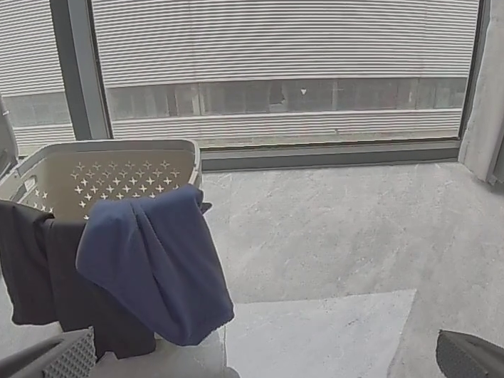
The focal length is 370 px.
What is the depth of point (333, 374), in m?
0.631
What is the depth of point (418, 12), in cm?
124.1
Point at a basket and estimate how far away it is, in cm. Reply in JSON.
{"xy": [63, 178], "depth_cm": 79.1}
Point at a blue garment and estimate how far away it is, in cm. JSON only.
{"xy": [148, 250], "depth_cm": 52.9}
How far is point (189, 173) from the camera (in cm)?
79.1
